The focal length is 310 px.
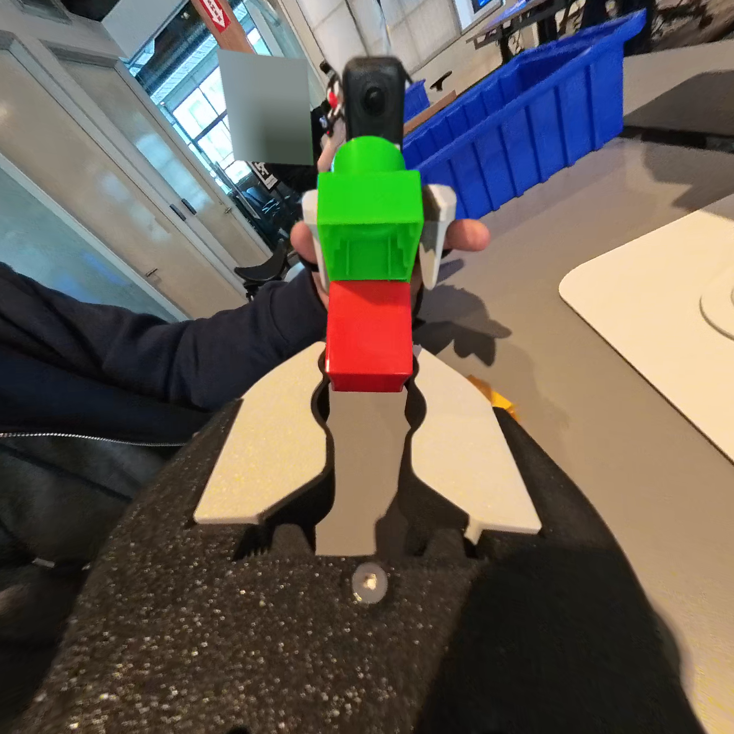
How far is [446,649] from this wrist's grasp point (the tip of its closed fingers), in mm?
112

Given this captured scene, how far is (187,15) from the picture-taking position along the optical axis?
3.163 metres

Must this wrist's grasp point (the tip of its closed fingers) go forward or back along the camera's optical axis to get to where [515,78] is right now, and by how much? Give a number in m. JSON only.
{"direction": "forward", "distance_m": 0.368}

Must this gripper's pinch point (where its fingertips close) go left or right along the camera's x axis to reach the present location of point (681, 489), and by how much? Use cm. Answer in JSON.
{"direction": "right", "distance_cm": 14.2}

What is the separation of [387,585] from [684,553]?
154 millimetres

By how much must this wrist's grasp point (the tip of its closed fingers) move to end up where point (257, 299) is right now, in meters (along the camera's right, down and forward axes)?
(-0.124, -0.067, 0.203)

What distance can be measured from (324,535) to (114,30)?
494.2 cm

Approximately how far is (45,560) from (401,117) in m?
0.448

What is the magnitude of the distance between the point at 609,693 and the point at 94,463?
1.304ft

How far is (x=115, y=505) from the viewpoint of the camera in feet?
0.989

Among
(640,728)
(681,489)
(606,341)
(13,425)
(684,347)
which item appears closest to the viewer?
(640,728)

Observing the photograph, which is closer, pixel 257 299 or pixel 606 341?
pixel 606 341

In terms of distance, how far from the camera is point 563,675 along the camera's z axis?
0.136 ft

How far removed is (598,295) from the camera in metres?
0.230

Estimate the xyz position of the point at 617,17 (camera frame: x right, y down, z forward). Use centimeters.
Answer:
(167.7, -234.2, 206.1)

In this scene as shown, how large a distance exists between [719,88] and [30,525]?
78.3cm

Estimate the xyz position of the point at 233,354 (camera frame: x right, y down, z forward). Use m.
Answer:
(-0.149, -0.014, 0.343)

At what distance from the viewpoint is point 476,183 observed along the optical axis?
392 millimetres

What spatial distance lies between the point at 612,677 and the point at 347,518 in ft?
0.642

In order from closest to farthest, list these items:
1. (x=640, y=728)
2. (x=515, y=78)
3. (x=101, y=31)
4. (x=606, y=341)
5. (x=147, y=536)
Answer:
(x=640, y=728), (x=147, y=536), (x=606, y=341), (x=515, y=78), (x=101, y=31)

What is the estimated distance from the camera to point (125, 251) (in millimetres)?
2248

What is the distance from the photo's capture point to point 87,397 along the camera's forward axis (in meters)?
0.306

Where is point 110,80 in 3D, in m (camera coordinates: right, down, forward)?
(-2.386, -2.663, 2.862)

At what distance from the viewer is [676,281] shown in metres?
0.204

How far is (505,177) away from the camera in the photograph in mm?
390

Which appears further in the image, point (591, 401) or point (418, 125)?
point (418, 125)

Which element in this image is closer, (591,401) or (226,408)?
(226,408)
